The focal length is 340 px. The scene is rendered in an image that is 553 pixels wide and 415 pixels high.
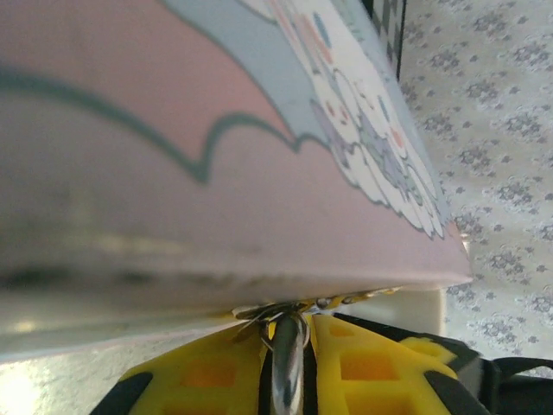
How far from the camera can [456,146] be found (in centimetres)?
59.8

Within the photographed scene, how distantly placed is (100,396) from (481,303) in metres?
0.602

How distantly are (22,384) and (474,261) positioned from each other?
62.6 centimetres

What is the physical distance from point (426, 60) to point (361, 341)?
0.676m

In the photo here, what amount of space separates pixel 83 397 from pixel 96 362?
1.4 cm

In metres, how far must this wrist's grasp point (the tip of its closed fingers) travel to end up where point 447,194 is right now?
0.590

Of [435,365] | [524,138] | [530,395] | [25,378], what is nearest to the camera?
[435,365]

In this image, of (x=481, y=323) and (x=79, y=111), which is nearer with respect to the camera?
(x=79, y=111)

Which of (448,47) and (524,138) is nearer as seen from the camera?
(524,138)

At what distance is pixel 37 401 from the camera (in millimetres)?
129

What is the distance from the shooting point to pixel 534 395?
18.5cm

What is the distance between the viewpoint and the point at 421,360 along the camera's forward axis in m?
0.066

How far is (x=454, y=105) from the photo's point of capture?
60.1 cm

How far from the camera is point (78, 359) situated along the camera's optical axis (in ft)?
0.463

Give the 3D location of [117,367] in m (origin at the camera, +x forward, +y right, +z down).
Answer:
(0.160, -0.078, 0.076)

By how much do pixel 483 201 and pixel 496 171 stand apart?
0.053 metres

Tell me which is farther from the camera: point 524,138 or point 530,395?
point 524,138

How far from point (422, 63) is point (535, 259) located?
391 mm

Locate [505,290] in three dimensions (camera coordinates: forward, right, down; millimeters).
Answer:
(559, 375, 138)

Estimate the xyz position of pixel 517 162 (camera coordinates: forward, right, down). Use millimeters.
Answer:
(557, 393, -75)

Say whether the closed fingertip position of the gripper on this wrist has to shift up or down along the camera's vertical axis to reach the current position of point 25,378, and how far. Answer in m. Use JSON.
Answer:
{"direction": "down", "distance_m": 0.028}

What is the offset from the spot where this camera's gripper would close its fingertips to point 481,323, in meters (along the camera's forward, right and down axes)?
(0.479, 0.341, 0.162)

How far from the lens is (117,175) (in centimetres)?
3.0

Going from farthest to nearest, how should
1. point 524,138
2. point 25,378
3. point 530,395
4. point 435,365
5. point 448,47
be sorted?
point 448,47, point 524,138, point 530,395, point 25,378, point 435,365

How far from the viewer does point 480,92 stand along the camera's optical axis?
0.583 m

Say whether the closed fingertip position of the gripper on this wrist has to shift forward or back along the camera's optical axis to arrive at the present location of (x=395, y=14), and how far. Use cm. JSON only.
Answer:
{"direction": "forward", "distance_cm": 34.7}

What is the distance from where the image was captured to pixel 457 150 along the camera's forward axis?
0.597 m
